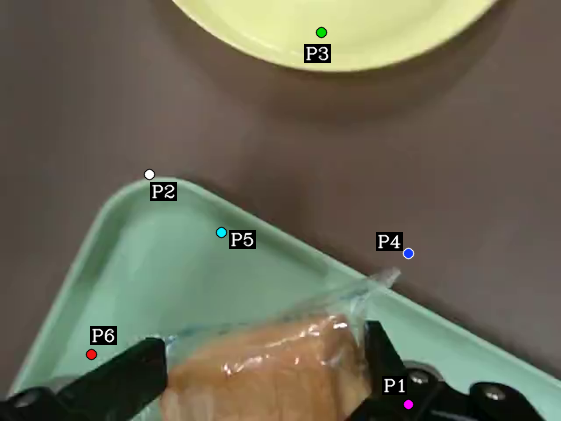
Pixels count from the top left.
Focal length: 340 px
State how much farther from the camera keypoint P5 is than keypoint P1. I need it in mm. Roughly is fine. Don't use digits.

Eighty-four millimetres

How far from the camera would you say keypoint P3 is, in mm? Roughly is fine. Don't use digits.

One hundred fifty-five millimetres

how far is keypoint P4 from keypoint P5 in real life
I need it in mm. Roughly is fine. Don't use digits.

Ninety-three millimetres

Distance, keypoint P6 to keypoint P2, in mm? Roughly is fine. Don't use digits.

Ninety-six millimetres

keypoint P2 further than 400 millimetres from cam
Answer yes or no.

No

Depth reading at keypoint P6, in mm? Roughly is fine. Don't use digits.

One hundred seventy-one millimetres

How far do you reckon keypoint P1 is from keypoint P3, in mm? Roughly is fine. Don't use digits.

One hundred fifty millimetres

